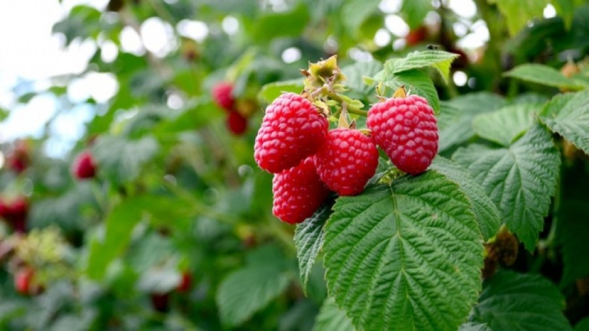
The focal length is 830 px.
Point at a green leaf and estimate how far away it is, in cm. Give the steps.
Pixel: (517, 179)
Opposite edges: (504, 148), (535, 246)
Apparent span = √((535 - 504)² + (246 - 148)²) = 103 px
Real span ≈ 3.4 cm
Distance from the camera = focal length × real span / apparent span = 830 × 3.4 / 103 = 27.4 cm
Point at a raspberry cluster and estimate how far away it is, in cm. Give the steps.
Pixel: (310, 157)
Opposite edges: (264, 118), (356, 193)
Apparent span = √((356 - 264)² + (193 - 118)²) = 119 px
Real span ≈ 3.5 cm
Distance from the camera = focal length × real span / apparent span = 830 × 3.5 / 119 = 24.4 cm
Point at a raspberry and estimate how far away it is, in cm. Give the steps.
Pixel: (405, 132)
Opposite edges: (387, 99), (427, 169)
Apparent span = √((427 - 387)² + (169 - 99)²) = 81 px
Real span ≈ 2.3 cm
Distance from the camera = focal length × real span / apparent span = 830 × 2.3 / 81 = 23.6 cm
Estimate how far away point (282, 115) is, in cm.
24.6
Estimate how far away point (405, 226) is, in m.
0.239
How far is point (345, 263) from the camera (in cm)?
23.7
